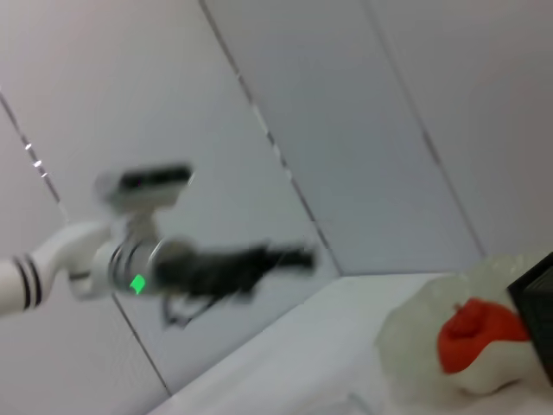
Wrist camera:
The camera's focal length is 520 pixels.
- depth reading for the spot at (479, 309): 0.49m
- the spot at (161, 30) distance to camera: 1.01m
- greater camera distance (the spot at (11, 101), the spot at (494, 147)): The spot at (11, 101)
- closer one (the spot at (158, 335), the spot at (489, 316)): The spot at (489, 316)
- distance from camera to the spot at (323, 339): 0.81m
